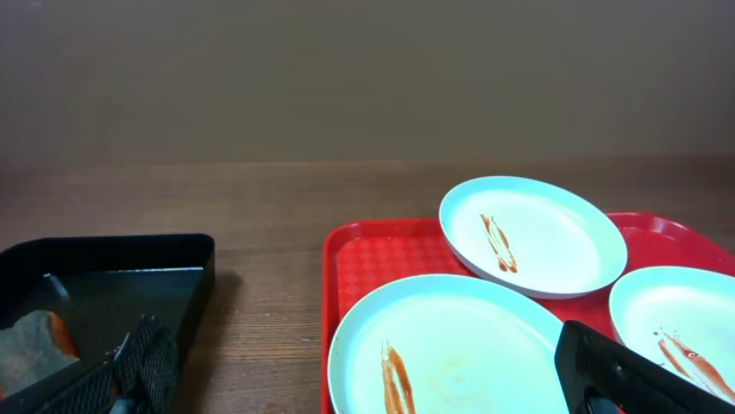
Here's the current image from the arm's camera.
Depth ordering question: the spot at (377, 280) in front of the spot at (309, 123) relative to the camera? (yes/no) Yes
Give me the depth of the spot at (701, 145). That's 66.2 cm.
How far is the spot at (452, 186) from where the picture was taken? It's roughly 54.5 cm from the lens.
